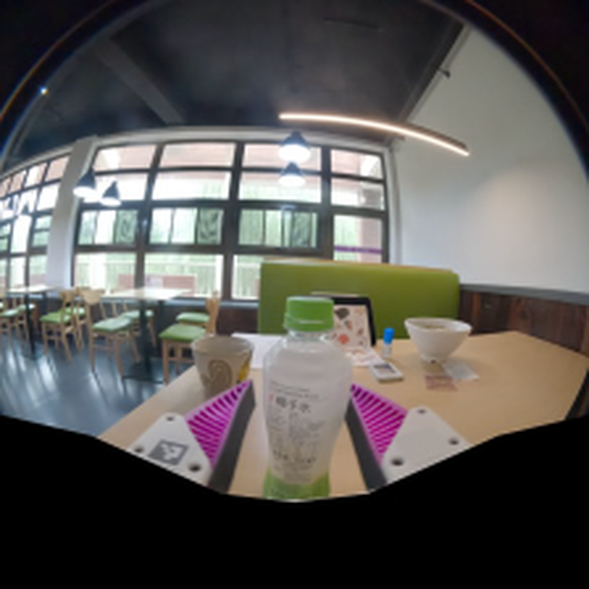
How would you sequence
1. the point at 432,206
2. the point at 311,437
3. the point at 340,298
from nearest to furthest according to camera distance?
1. the point at 311,437
2. the point at 340,298
3. the point at 432,206

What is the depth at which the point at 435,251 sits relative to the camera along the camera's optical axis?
2023 mm

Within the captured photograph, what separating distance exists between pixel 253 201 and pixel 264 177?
41.9 centimetres

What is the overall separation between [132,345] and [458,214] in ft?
11.457

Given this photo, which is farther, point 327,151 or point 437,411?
point 327,151

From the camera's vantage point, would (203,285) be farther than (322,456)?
Yes

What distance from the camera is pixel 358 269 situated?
130.0cm

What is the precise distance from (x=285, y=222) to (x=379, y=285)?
7.238 feet

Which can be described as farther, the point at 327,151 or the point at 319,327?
the point at 327,151

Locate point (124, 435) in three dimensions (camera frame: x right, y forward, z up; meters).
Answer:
(-0.222, 0.187, -0.185)

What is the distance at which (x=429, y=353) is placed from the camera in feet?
1.683

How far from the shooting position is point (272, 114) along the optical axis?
2.557 metres

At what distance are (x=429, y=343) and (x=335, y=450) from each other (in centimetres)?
39.7

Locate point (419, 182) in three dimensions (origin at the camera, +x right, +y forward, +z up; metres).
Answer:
(1.483, 2.213, 1.321)

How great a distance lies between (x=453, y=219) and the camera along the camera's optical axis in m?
1.647

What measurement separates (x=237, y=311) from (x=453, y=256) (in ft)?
8.259

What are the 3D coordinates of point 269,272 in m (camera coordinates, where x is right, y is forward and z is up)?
(-0.148, 1.335, 0.125)

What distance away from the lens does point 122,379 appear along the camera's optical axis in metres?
1.598

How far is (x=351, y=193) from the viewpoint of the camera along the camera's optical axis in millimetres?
3187

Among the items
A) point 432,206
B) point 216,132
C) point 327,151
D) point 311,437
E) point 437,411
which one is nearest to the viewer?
point 311,437

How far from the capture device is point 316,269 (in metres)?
1.315

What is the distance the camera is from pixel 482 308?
1.020 meters

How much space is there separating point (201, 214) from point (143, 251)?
3.444ft
